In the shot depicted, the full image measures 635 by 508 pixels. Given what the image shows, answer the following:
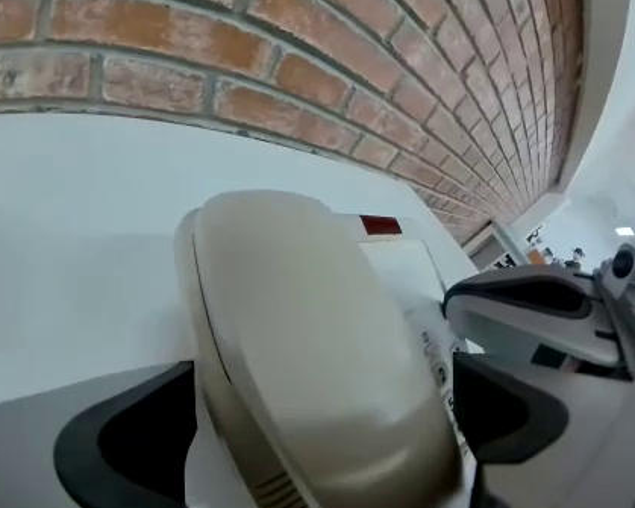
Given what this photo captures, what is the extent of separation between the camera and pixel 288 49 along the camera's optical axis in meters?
0.201

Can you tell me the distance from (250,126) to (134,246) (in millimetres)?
208

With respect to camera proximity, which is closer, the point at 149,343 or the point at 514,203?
the point at 149,343

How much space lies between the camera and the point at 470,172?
62.6 centimetres

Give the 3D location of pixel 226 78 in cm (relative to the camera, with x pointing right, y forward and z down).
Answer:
(-9.9, 20.2, -19.0)

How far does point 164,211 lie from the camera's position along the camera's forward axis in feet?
0.526

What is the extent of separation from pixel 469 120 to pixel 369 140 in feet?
0.926

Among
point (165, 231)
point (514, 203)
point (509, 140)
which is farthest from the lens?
point (514, 203)

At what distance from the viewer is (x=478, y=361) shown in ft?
0.216

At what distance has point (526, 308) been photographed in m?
0.095

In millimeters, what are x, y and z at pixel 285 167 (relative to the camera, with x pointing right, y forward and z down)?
(-41, 282, -111)

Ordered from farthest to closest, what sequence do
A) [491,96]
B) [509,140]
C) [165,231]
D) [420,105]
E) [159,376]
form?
[509,140] → [491,96] → [420,105] → [165,231] → [159,376]

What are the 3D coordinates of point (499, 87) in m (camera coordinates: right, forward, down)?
(0.404, 0.357, -0.372)

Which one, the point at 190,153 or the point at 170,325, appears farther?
the point at 190,153

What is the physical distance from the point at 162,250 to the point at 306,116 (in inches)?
9.87

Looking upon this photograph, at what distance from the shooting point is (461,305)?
11.6 centimetres

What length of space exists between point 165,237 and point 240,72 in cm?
19.4

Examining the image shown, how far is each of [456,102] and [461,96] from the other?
15 mm

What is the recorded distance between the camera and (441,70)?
0.288m

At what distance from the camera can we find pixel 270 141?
0.294 metres

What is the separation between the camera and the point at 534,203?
1.776 metres

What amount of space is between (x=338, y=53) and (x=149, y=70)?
212 mm

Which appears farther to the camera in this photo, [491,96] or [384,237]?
[491,96]
